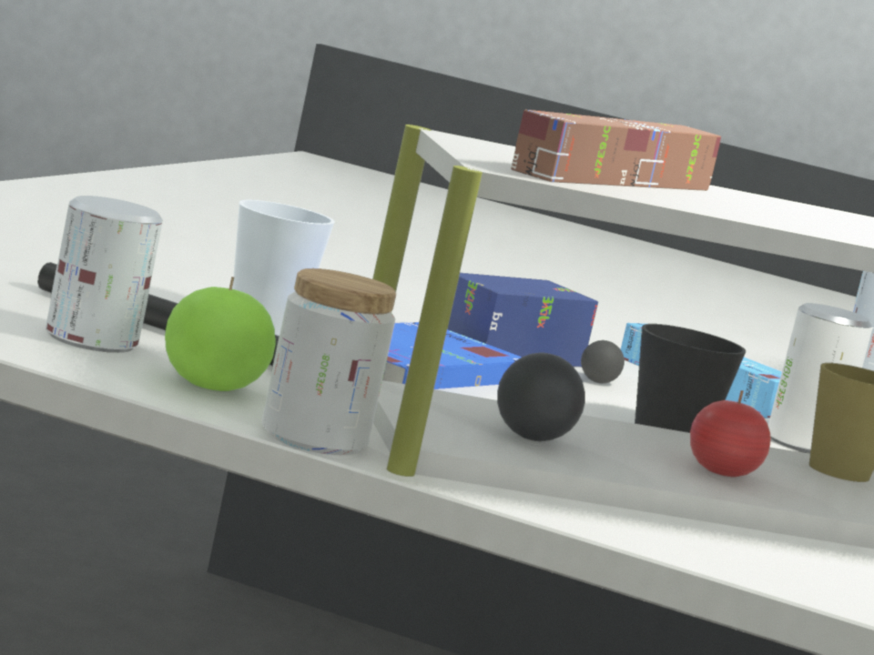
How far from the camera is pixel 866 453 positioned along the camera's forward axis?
1.776 m

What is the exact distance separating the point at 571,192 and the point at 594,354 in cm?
48.2

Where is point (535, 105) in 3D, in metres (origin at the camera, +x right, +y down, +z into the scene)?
(0.137, -0.306, 3.083)

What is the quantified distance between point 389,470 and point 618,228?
1.539 meters

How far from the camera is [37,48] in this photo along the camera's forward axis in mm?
4331

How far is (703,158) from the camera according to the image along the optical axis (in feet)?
5.628

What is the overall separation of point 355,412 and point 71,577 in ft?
5.548

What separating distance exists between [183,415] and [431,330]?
0.195 m

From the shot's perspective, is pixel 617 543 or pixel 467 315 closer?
pixel 617 543

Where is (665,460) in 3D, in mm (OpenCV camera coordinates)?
(176, 102, 1711)

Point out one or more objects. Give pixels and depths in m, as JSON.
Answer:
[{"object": "ball", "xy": [603, 361], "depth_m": 2.014}, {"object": "can", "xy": [104, 274], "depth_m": 1.718}]

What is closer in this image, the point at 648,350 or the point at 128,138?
the point at 648,350

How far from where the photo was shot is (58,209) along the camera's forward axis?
230.8 cm

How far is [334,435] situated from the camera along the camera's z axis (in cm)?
157.3

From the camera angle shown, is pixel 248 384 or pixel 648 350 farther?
pixel 648 350

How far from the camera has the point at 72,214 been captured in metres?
1.724

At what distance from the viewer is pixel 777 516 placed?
1637 mm

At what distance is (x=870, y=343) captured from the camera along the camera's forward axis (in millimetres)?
2033
